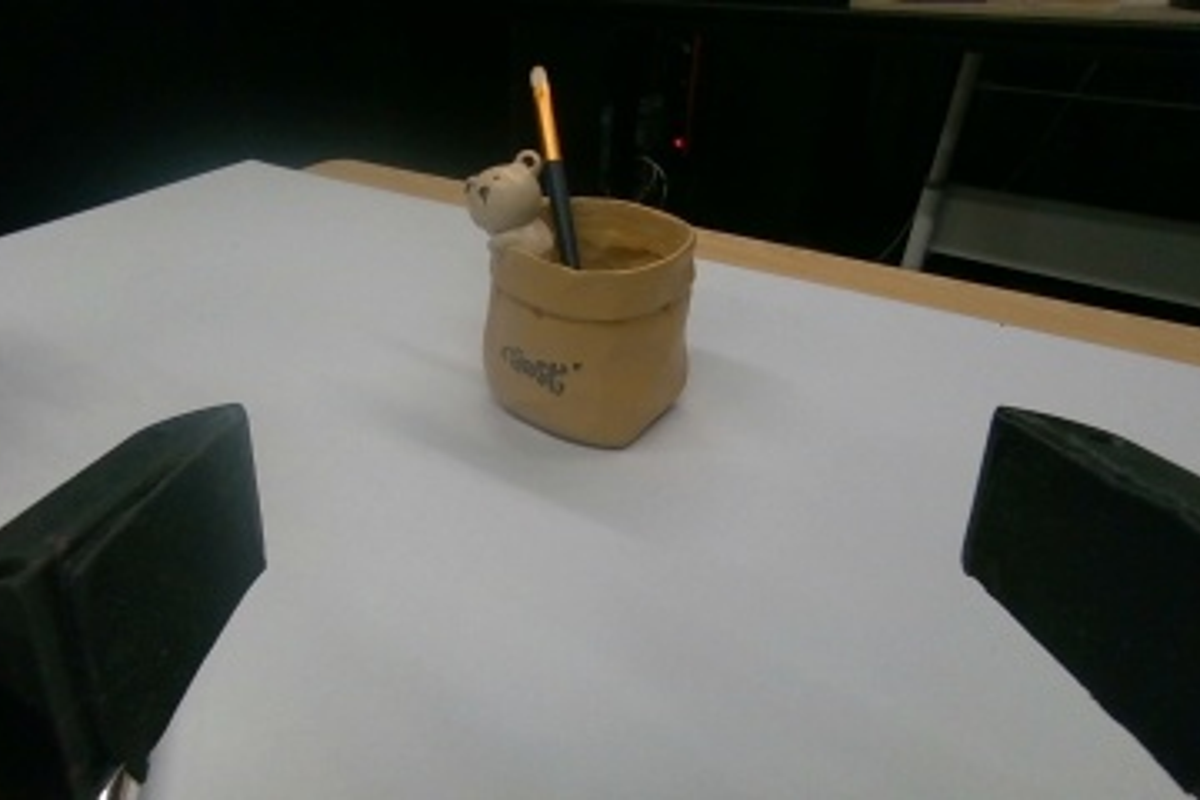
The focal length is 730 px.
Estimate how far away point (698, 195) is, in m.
2.03
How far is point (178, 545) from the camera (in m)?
0.07
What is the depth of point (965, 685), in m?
0.20
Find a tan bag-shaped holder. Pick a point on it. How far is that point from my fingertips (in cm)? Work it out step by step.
Where the fingertips would meet: pixel (601, 455), depth: about 11.2 cm
Tan bag-shaped holder: pixel (585, 331), depth: about 25.7 cm
Forward = object depth - fingertip depth = 25.7 - 11.2 = 14.5 cm
Right of the fingertips: about 0.6 cm
Down from the fingertips: about -3.3 cm
Distance = sqrt(forward^2 + right^2 + down^2) = sqrt(14.5^2 + 0.6^2 + (-3.3)^2) = 14.9 cm
